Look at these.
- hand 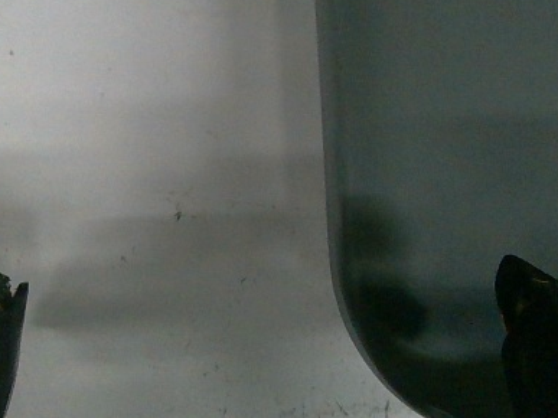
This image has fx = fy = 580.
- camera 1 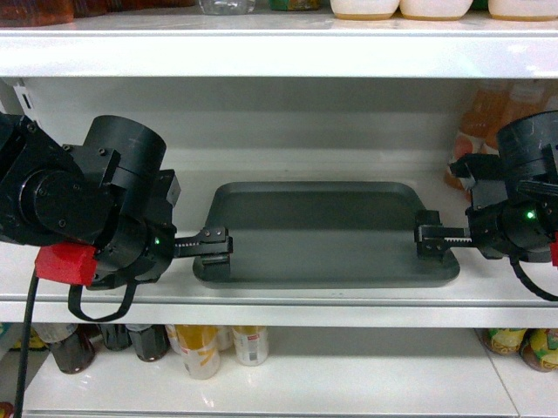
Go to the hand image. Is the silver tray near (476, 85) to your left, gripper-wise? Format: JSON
{"estimate": false}
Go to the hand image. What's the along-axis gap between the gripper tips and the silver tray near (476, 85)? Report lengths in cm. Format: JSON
{"estimate_cm": 3.5}
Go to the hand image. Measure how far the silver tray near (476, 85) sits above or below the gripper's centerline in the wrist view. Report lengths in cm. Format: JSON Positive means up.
{"up_cm": 2.2}
